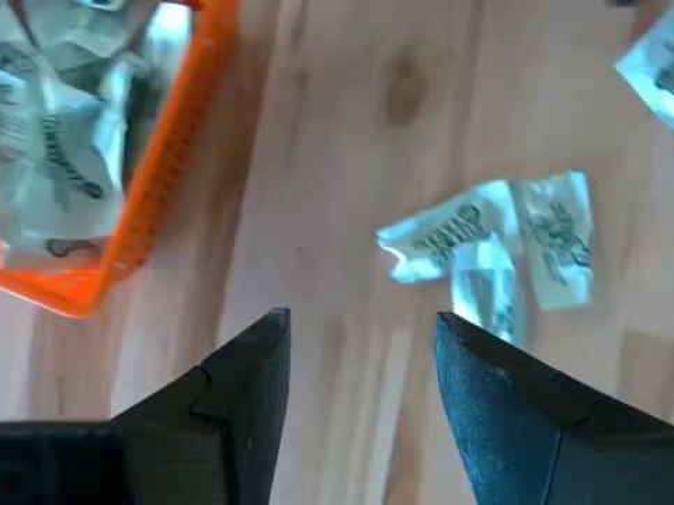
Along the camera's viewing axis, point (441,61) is 8.4 inches out.
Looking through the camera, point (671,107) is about 8.2 inches away.
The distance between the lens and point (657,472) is 1.8 inches.
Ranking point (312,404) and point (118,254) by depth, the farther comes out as point (312,404).
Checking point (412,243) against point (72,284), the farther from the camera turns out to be point (412,243).
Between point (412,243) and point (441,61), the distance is 3.4 inches.
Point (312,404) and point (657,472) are 7.0 inches apart.
